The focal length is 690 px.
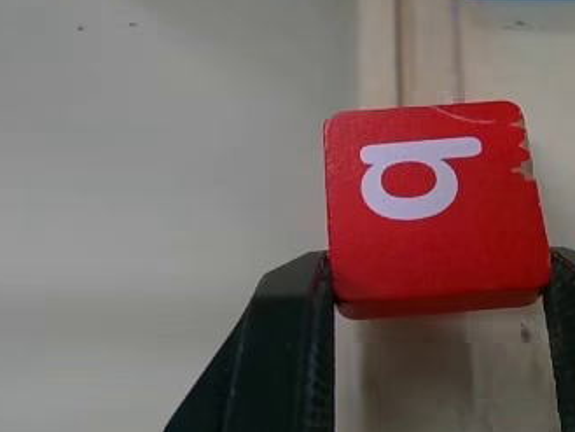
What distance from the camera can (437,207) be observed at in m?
0.094

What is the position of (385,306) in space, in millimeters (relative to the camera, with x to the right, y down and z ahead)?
(13, 12, 91)

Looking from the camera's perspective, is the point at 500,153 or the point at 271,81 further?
the point at 271,81

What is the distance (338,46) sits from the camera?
131 millimetres

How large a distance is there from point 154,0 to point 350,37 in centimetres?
4.0

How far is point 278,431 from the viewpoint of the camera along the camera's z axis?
0.210 ft

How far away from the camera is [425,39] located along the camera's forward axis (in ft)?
0.420

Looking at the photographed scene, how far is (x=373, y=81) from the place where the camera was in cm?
12.6

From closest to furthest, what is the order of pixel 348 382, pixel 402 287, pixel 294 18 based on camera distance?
pixel 402 287
pixel 348 382
pixel 294 18

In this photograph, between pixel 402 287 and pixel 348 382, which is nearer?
pixel 402 287

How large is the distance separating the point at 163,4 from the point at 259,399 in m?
0.096

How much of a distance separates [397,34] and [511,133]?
0.135ft

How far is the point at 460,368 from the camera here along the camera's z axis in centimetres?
11.0

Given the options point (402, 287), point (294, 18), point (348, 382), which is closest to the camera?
point (402, 287)

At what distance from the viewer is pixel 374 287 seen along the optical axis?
90mm

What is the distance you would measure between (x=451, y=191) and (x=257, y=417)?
4.5 cm

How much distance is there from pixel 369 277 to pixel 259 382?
28mm

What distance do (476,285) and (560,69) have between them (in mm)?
58

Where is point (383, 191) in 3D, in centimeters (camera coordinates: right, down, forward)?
(1.4, -0.3, 9.6)

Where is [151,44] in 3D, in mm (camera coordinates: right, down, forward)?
(-26, -33, 137)

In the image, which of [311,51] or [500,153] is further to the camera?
[311,51]

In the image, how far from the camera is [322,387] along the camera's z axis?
0.074m

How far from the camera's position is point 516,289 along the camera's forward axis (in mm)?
87
